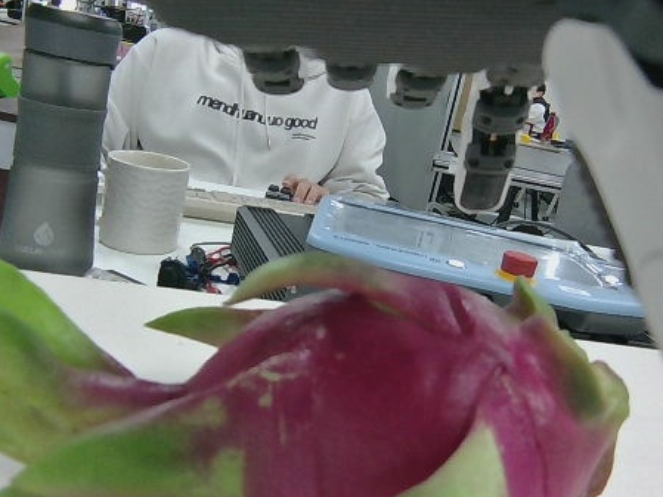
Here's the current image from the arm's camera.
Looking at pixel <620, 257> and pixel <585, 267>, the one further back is pixel <585, 267>.
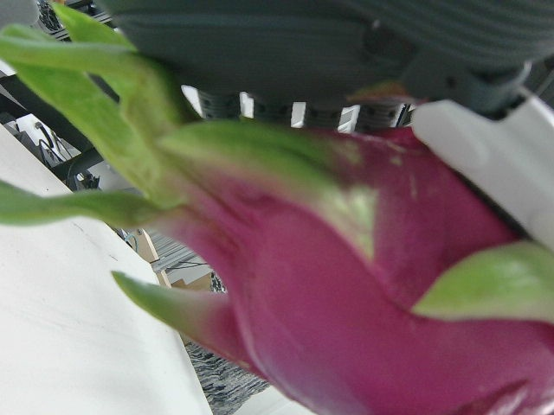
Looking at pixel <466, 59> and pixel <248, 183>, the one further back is pixel <248, 183>.
